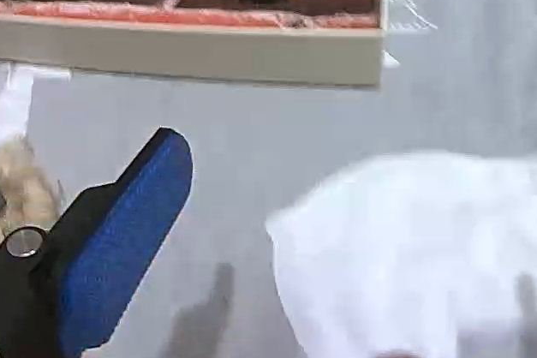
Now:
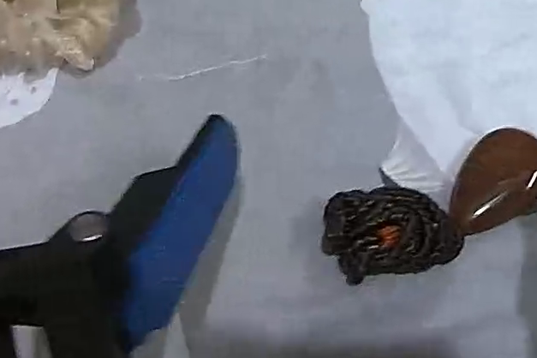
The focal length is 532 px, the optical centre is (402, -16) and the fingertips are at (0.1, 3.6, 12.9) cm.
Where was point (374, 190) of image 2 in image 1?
out of view
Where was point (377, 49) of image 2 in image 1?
[279, 276]
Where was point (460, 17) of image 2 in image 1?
[361, 236]
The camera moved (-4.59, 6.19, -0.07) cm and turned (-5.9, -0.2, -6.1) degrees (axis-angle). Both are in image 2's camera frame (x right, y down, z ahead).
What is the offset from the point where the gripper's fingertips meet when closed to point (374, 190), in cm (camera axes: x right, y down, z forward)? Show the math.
Match in image 1: out of view, so can't triangulate
Depth: about 13.2 cm
Right of the camera: about -0.7 cm
Down from the camera: about 5.4 cm
Offset = (right, down, depth) - fingertips = (-0.7, 5.4, 13.2) - (0.1, 3.6, 12.9) = (-0.8, 1.8, 0.3) cm
Between the fingers? maybe
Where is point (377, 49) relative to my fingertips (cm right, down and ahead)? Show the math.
Match in image 1: (279, 276)
Lens distortion: too large to triangulate
Depth: about 18.1 cm
Right of the camera = (x - centre x) * depth / focal length = (377 - 402) * 18.1 / 532 = -0.9 cm
Down from the camera = (y - centre y) * depth / focal length = (49 - (-16)) * 18.1 / 532 = 2.2 cm
Offset = (right, down, depth) - fingertips = (-0.9, 2.2, 18.1) - (0.1, 3.6, 12.9) = (-1.0, -1.4, 5.2) cm
Between the fingers? no
